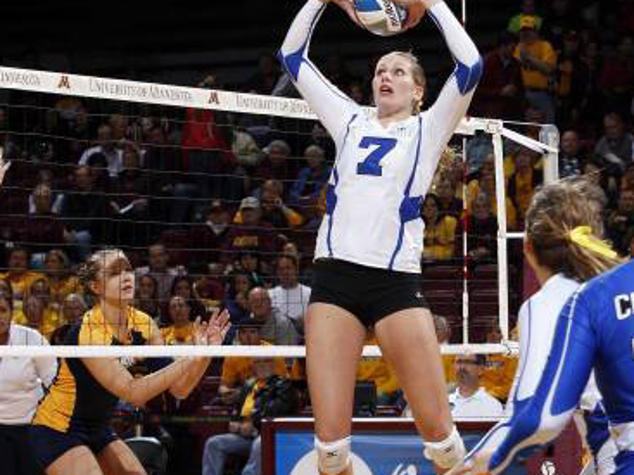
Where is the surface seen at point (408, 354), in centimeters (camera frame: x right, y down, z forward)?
(37, 48, 773)

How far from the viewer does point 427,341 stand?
25.3 feet

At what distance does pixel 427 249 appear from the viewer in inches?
657

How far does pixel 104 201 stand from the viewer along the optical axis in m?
19.0

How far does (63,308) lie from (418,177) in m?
7.15

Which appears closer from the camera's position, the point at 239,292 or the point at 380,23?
the point at 380,23

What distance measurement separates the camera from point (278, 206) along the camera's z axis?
1654cm

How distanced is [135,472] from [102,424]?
0.29 metres

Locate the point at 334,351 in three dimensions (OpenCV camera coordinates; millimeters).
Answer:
(69, 459, 7682)

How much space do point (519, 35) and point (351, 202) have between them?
14.1 metres

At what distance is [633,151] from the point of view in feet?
63.6

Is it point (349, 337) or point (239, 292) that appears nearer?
point (349, 337)

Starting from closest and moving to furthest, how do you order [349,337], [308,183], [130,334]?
1. [349,337]
2. [130,334]
3. [308,183]

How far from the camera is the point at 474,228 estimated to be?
17.6 m

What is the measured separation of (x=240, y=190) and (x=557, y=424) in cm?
1410

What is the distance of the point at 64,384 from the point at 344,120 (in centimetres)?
238

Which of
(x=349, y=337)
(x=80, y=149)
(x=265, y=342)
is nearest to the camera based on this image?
(x=349, y=337)

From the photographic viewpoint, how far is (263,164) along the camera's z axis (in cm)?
1894

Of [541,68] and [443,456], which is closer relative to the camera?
[443,456]

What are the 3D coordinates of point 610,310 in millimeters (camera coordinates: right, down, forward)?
(711, 175, 4604)

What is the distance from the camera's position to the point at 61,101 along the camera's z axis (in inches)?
924

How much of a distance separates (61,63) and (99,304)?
658 inches

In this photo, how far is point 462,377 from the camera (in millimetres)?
14061
